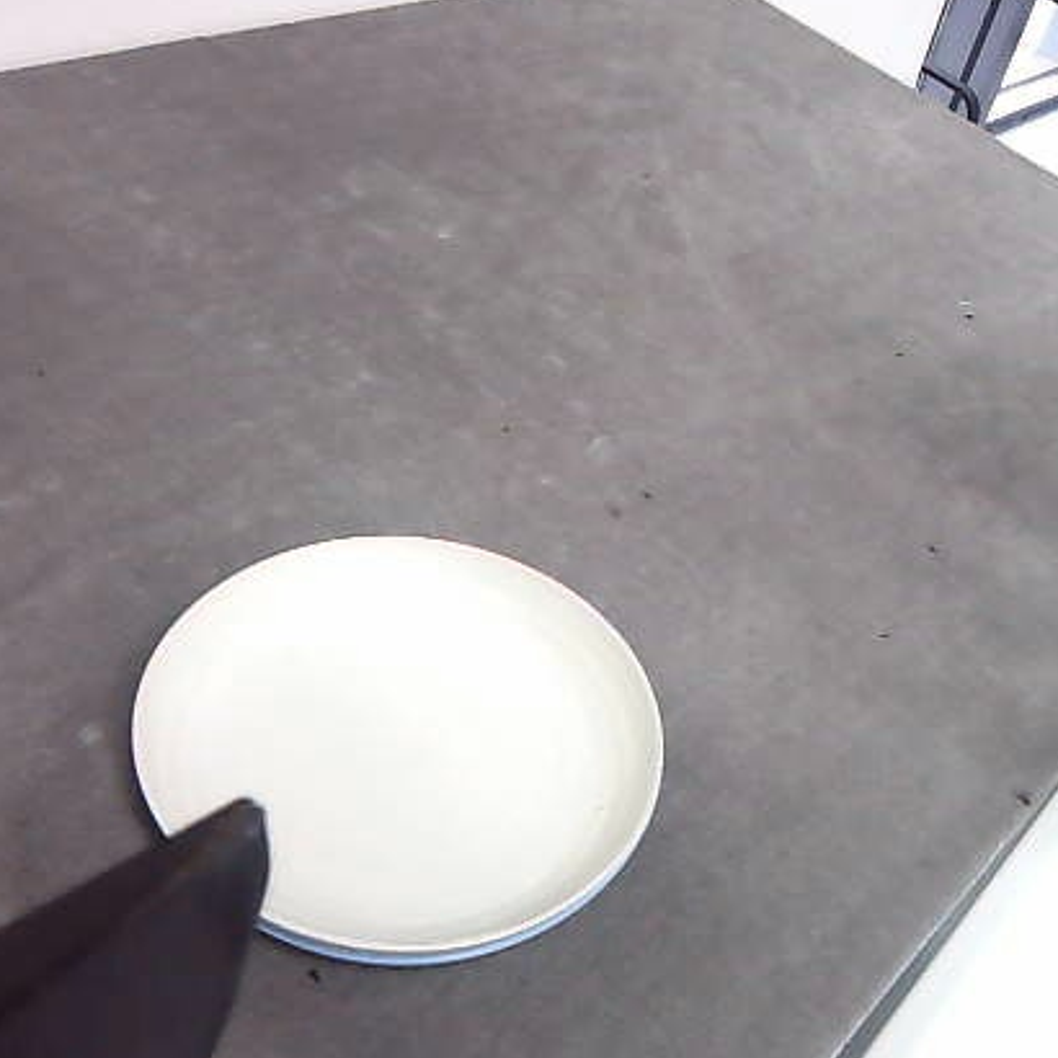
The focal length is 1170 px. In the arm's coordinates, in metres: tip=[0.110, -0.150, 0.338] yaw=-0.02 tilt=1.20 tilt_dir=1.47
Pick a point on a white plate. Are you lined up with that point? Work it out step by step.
White plate: at (398, 744)
Where the gripper would land, going straight down: below the image
Gap right in the image: about -0.070 m
Gap up in the image: about 0.238 m
Image right, in the arm's axes = (cos(yaw), sin(yaw)) = (cos(-0.02), sin(-0.02)) = (1.000, -0.020)
Image up, in the arm's axes = (-sin(yaw), cos(yaw)) = (0.020, 1.000)
Move = gap right * image right + gap up * image up = -0.070 * (1.000, -0.020) + 0.238 * (0.020, 1.000) = (-0.065, 0.239) m
Target = tip + move = (0.110, -0.150) + (-0.065, 0.239) = (0.045, 0.089) m
Length of the move = sqrt((-0.065)^2 + 0.239^2) = 0.248 m
Lined up (within 0.02 m)? 0.248 >= 0.02, so no
